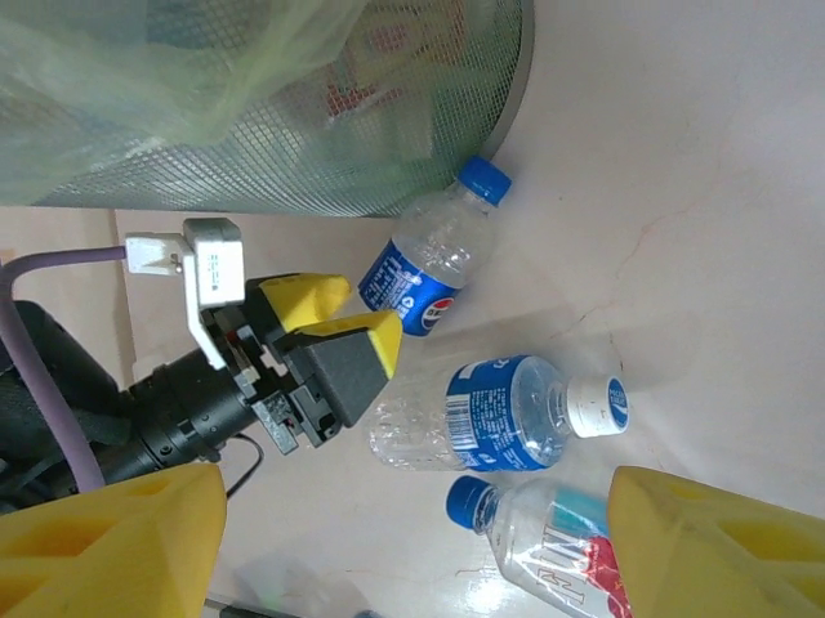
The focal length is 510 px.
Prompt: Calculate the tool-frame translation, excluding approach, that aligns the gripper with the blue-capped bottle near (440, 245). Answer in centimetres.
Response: Right by 1.5 centimetres / down by 3.4 centimetres.

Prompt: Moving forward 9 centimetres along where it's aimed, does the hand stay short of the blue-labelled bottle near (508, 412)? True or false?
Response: True.

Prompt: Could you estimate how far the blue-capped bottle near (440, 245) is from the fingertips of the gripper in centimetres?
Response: About 23.5 centimetres.

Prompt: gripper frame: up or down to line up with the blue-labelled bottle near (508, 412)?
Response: Down.

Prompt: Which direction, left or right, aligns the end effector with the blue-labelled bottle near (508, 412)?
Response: Right.

